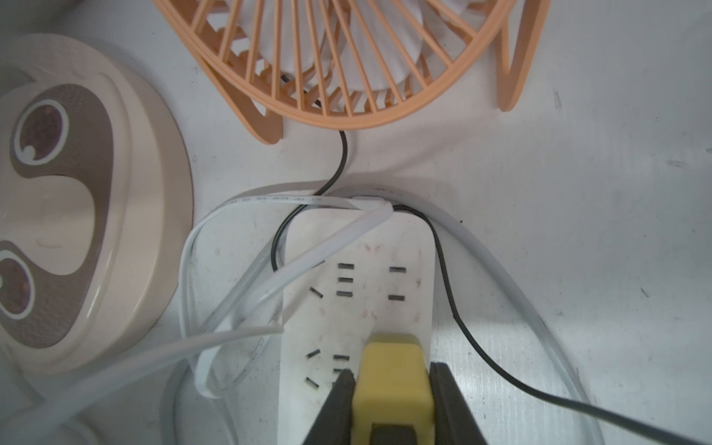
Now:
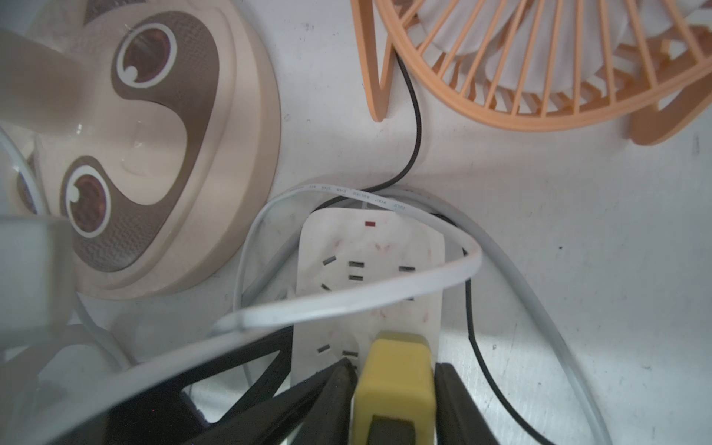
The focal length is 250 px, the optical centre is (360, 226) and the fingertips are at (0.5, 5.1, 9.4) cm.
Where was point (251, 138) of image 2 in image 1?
[157, 188]
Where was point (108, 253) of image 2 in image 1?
[41, 330]
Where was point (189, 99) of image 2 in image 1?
[89, 164]
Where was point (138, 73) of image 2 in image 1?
[35, 151]
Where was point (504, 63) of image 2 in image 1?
[343, 73]
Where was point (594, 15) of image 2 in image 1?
[393, 11]
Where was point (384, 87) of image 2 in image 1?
[268, 114]
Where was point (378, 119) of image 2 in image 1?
[272, 142]
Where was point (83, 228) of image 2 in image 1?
[13, 311]
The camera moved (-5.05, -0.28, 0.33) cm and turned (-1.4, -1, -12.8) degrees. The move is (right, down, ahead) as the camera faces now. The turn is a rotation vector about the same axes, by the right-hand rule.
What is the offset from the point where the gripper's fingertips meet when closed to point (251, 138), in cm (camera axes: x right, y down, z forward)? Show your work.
Match in image 1: (157, 188)
Lens distortion: small
Without the rotation = (157, 188) rotated by (1.4, 1, 12.8) degrees = (177, 139)
Parallax in x = 177 - 251 = -74 px
Pixels from centre = 177 - 360 = -183 px
Depth = (focal length × move right - pixels from centre × move ahead) / parallax = (250 × (-5.05) - (-183) × 0.33) / (-74) = (-1262.5 - (-60.39)) / (-74) = -1202.11 / (-74) = 16.2 cm
Right of the camera ≈ -7.1 cm
Down from the camera ≈ -5.4 cm
Offset = (right, down, depth) - fingertips = (-7.1, -5.4, 16.2) - (0.5, 5.1, 9.4) = (-7.6, -10.5, 6.8) cm
If I closed now, would that point be between the fingertips? no
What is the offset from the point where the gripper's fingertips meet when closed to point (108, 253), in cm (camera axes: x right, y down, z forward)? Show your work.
Match in image 1: (41, 330)
Lens distortion: small
Without the rotation = (41, 330) rotated by (1.4, 1, 12.8) degrees = (40, 250)
Parallax in x = 40 - 108 = -68 px
Pixels from centre = 40 - 360 = -320 px
Depth = (focal length × move right - pixels from centre × move ahead) / parallax = (250 × (-5.05) - (-320) × 0.33) / (-68) = (-1262.5 - (-105.6)) / (-68) = -1156.9 / (-68) = 17.0 cm
Right of the camera ≈ -17.3 cm
Down from the camera ≈ 1.7 cm
Offset = (right, down, depth) - fingertips = (-17.3, 1.7, 17.0) - (0.5, 5.1, 9.4) = (-17.8, -3.4, 7.6) cm
If I closed now, would that point be between the fingertips? no
